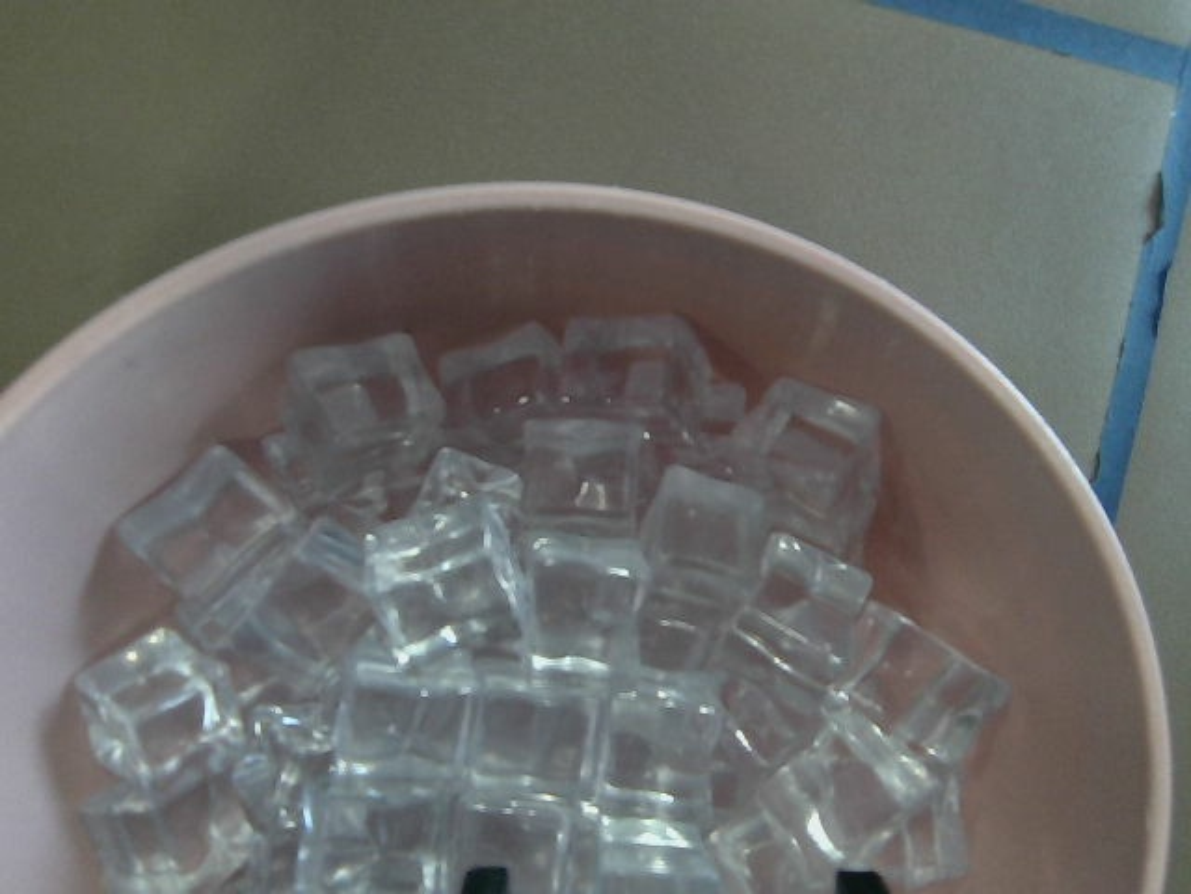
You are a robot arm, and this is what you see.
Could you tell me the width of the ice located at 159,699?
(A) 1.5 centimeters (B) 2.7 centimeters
B
